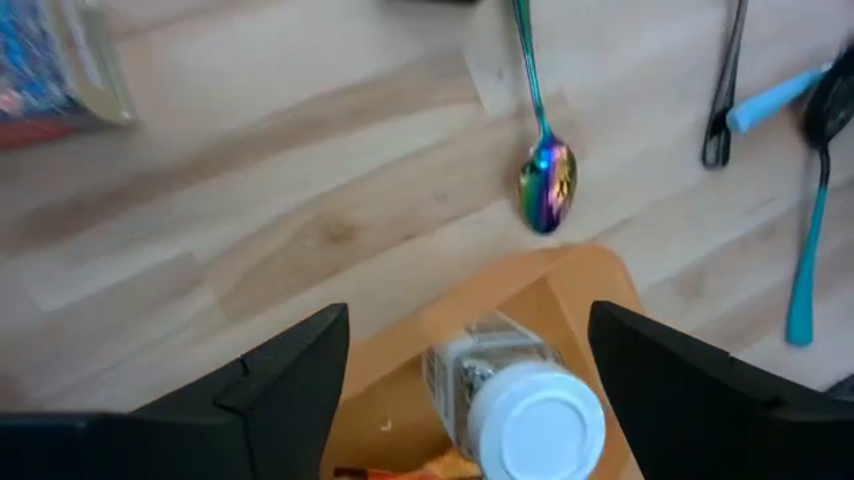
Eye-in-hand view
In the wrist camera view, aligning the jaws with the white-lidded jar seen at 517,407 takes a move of 0.02 metres right and 0.04 metres down.
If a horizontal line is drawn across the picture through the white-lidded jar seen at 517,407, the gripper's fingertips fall above it.
